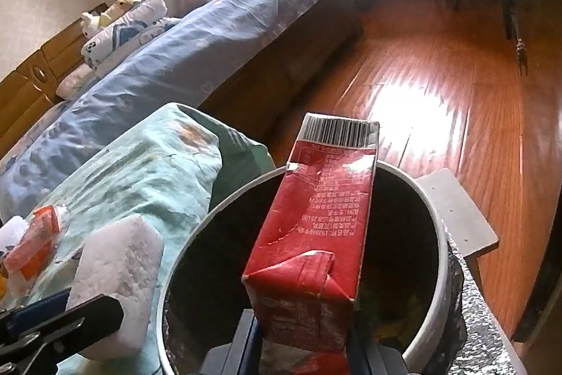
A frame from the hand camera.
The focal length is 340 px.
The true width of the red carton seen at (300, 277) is 30 millimeters.
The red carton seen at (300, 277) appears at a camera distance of 88 millimeters.
